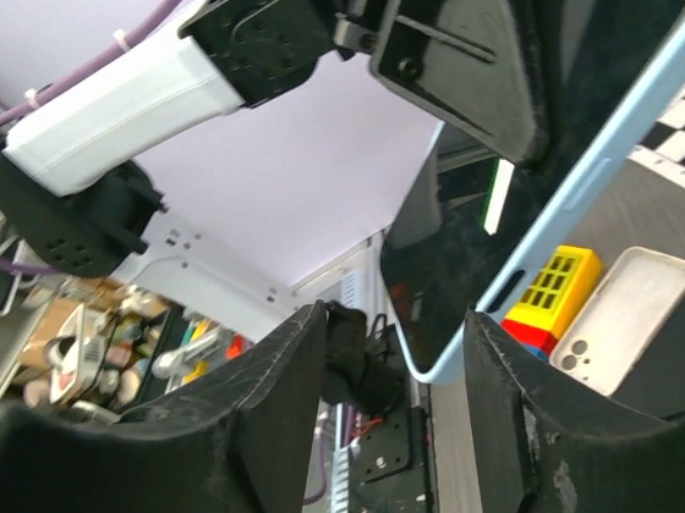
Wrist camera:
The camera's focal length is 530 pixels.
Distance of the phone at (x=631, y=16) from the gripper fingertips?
9.8 cm
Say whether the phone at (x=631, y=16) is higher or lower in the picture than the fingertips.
higher
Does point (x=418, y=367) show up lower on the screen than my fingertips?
yes
